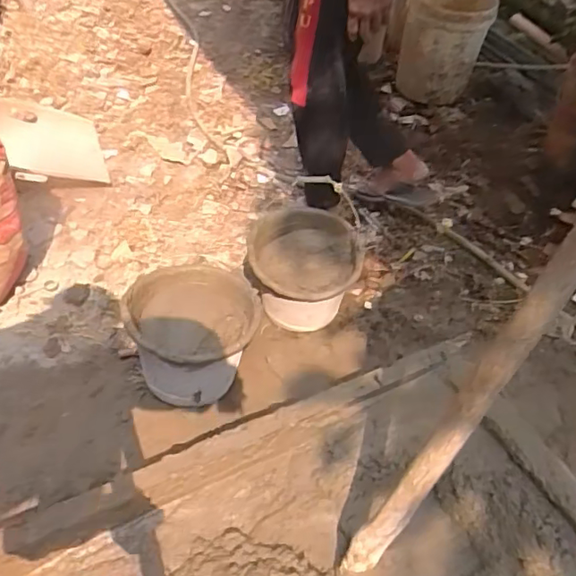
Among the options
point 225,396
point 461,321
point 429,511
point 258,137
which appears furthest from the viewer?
point 258,137

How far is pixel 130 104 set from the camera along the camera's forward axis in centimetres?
203.9

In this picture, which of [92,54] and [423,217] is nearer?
[423,217]

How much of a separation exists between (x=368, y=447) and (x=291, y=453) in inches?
5.60

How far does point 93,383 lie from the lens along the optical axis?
3.987 feet

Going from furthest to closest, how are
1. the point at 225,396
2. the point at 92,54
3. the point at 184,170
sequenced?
the point at 92,54
the point at 184,170
the point at 225,396

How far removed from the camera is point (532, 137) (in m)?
2.033

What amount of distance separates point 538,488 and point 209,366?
62.3 cm

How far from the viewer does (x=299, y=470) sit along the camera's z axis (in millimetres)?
1013

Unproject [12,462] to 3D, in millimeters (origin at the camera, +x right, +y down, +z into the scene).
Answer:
(-520, 330, 1066)

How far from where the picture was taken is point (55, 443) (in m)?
1.101

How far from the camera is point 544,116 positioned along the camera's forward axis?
80.12 inches

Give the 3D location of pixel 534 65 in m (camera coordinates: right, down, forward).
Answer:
(1.008, -0.909, 2.313)

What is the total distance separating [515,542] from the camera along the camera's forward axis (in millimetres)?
929

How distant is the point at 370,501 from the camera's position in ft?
3.257

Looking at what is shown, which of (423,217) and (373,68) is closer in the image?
(423,217)

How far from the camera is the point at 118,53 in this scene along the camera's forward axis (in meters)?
2.221

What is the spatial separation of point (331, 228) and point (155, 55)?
1284mm

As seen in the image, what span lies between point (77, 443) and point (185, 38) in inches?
72.96

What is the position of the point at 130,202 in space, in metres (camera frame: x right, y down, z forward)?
(-0.459, -0.248, 1.643)

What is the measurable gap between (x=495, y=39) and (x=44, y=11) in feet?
6.504

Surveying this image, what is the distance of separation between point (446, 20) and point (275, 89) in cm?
65.4

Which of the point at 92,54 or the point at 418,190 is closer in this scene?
the point at 418,190
